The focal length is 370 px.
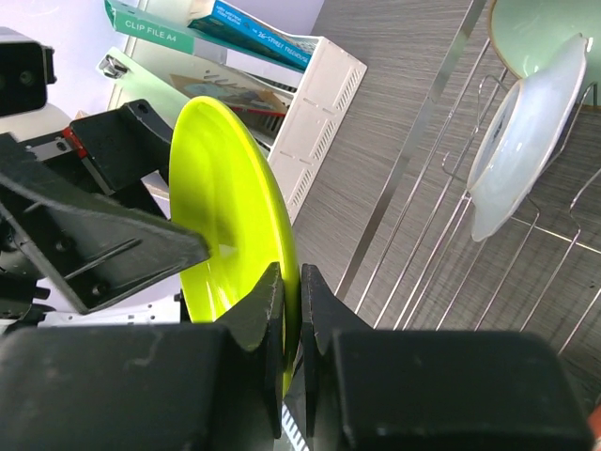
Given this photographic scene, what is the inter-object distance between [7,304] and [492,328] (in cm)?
40.9

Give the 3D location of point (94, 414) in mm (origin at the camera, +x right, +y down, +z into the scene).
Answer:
(-17, 15, 29)

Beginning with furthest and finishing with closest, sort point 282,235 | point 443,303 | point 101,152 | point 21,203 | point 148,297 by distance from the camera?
point 148,297, point 443,303, point 101,152, point 21,203, point 282,235

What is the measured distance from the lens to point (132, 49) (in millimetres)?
568

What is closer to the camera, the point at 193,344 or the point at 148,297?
the point at 193,344

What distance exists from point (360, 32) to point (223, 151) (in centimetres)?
47.8

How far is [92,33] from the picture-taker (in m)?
0.56

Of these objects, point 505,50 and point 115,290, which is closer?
point 115,290

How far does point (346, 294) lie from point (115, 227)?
337mm

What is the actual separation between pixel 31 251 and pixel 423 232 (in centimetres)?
34.4

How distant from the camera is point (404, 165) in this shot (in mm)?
440

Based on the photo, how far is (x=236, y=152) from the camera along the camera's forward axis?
0.17 m

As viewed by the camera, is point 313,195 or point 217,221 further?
point 313,195

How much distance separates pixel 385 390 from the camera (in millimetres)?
32

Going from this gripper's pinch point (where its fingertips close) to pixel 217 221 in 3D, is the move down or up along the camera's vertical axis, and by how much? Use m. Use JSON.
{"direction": "up", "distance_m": 0.020}

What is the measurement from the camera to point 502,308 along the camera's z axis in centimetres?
32.0

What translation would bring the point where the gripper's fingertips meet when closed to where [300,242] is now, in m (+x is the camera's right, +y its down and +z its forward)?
(0.001, 0.009, 0.420)

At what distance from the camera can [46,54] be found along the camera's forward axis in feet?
0.74

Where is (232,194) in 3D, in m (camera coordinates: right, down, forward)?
(-0.037, -0.016, 0.195)

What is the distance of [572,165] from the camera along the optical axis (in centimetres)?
30.1

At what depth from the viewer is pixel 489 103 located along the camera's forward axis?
1.205ft

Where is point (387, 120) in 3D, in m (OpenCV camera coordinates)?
(0.112, -0.136, 0.480)

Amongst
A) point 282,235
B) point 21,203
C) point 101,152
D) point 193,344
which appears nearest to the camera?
point 193,344

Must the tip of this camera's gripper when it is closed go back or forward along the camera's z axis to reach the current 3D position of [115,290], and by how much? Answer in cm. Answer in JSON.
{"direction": "forward", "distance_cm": 5.1}

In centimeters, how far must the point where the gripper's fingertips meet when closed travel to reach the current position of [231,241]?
6.8

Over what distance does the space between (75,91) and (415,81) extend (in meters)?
0.52

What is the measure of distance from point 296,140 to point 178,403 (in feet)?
1.69
